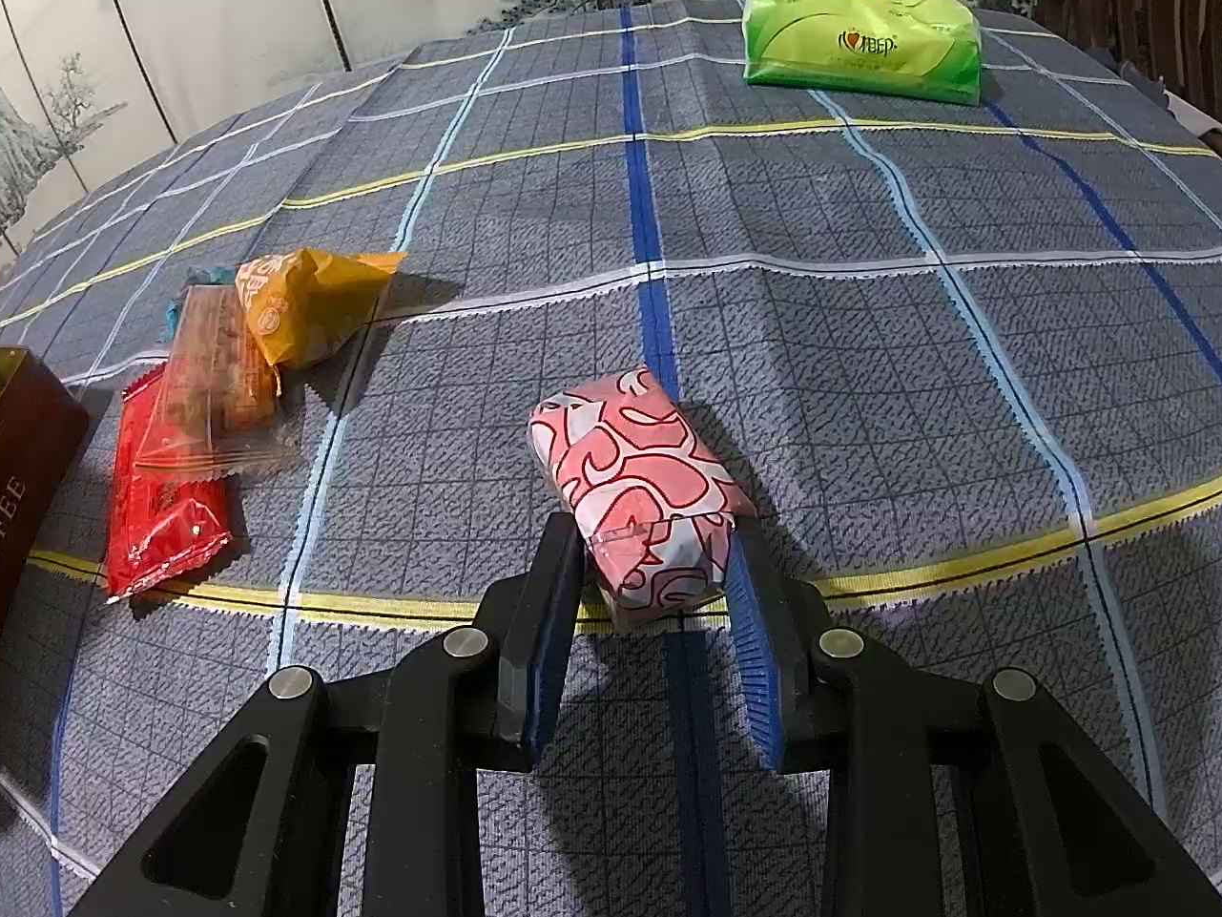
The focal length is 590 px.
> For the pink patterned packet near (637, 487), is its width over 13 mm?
yep
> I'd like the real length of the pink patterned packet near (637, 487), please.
around 57 mm
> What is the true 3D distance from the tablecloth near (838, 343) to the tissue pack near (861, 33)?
around 203 mm
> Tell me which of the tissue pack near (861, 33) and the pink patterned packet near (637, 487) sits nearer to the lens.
the pink patterned packet
